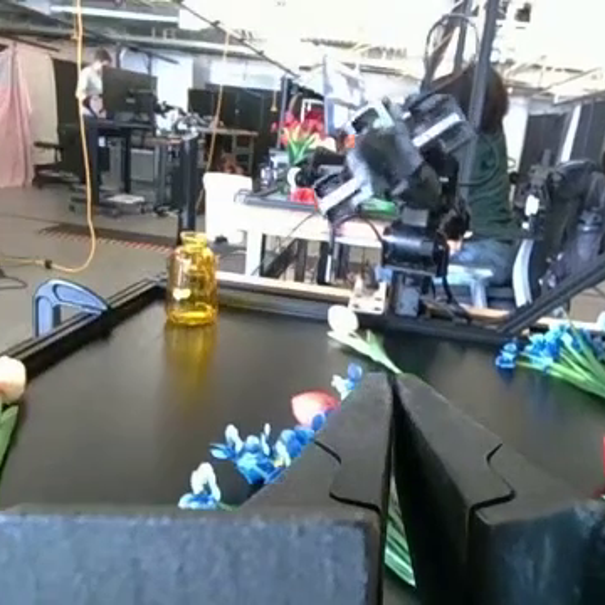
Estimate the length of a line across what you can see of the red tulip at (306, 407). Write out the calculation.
Actual size ~ 3.4 cm
Edges: (294, 417), (326, 393)
Size in the image = sqrt((326 - 294)**2 + (417 - 393)**2) = 40 px
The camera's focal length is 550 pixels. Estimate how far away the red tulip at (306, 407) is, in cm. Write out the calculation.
Depth = focal length * actual size / size in the image = 550 * 3.4 / 40 = 46.8 cm
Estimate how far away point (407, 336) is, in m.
0.73
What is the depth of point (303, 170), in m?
1.88
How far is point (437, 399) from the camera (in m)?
0.09
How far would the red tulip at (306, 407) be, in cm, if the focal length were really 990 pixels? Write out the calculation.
Depth = focal length * actual size / size in the image = 990 * 3.4 / 40 = 84.2 cm
